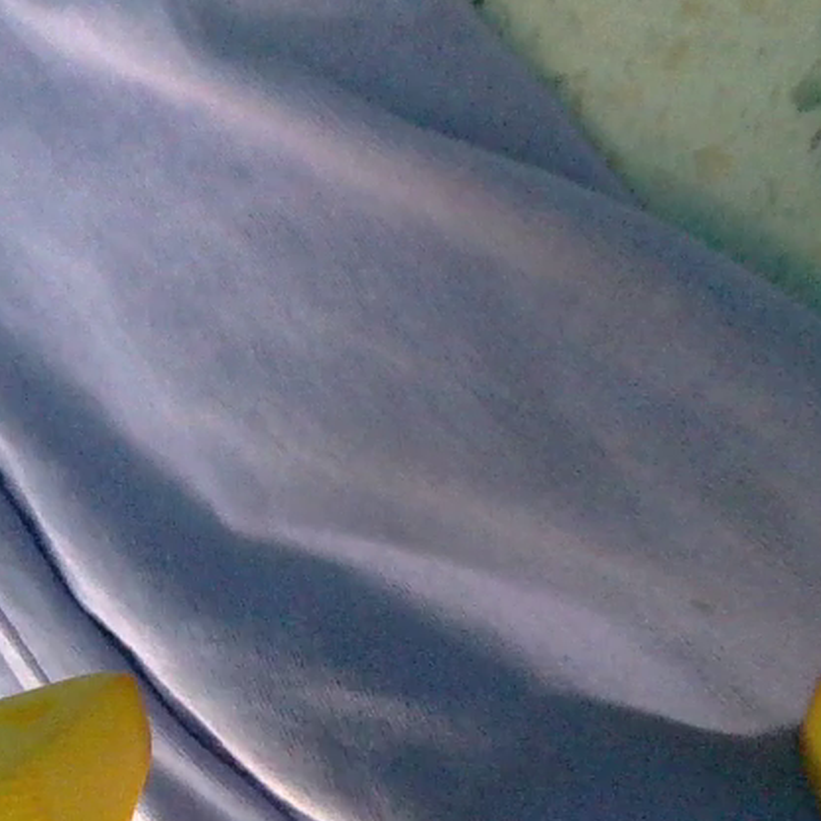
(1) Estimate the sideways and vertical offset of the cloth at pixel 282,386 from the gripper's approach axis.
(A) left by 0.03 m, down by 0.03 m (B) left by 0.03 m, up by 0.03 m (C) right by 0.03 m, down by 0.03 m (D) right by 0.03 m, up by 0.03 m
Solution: (B)
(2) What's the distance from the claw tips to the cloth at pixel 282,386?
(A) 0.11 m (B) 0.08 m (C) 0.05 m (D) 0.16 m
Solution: (C)
